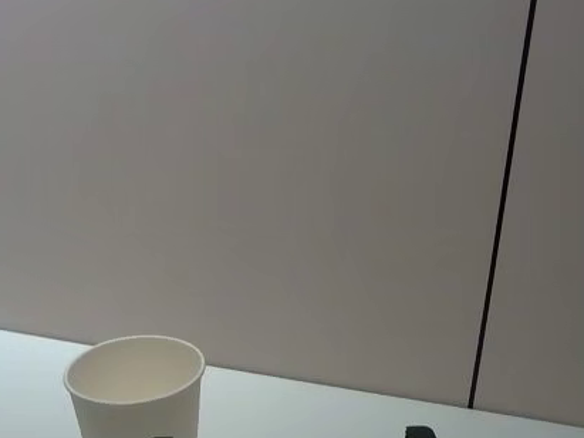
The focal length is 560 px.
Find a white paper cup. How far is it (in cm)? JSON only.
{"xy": [132, 387], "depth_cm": 40.5}
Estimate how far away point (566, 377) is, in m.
0.491
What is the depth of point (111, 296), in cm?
59.7
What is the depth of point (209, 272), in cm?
55.6
